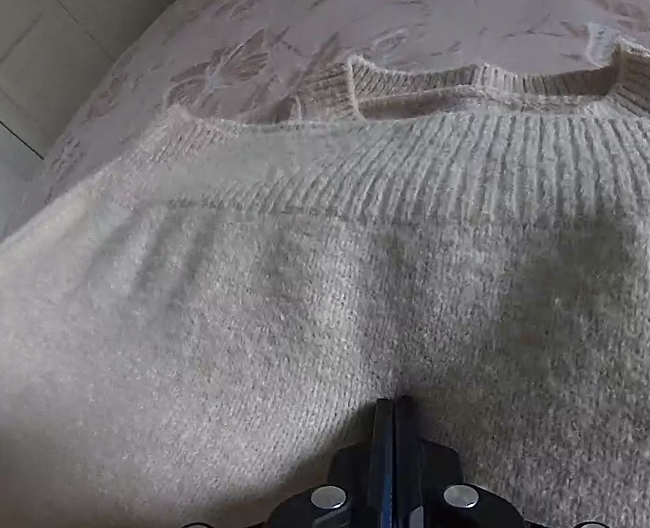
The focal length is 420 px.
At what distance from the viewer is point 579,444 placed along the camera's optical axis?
7.0 cm

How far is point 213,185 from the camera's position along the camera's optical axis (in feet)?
0.568

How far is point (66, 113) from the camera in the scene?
1.052m

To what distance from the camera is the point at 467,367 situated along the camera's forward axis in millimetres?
94

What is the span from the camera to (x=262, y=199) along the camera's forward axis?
0.498ft

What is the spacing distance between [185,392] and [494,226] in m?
0.103

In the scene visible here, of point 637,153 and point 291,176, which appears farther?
point 291,176

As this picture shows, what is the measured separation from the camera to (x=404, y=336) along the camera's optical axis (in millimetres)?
105

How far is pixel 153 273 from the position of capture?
16.2cm

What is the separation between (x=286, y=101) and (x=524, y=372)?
0.530ft

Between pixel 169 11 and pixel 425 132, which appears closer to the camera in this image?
pixel 425 132

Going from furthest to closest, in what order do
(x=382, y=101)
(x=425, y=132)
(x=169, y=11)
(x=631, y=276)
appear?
(x=169, y=11), (x=382, y=101), (x=425, y=132), (x=631, y=276)

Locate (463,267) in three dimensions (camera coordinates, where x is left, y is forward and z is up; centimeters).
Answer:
(-3.5, 10.6, -0.1)

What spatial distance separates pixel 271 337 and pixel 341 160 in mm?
66

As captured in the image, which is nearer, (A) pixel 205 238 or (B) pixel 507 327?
(B) pixel 507 327

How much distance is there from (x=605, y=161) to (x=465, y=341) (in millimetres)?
66

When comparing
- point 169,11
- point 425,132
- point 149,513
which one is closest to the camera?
point 149,513

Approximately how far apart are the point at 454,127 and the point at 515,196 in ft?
0.126

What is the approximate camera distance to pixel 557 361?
82mm

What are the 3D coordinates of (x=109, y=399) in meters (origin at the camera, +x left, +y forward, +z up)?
(0.081, 0.136, -0.046)

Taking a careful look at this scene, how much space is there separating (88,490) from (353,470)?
0.102 meters

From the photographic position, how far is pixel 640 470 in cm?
6.0

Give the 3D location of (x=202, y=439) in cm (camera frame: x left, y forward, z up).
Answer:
(3.7, 11.2, -4.9)
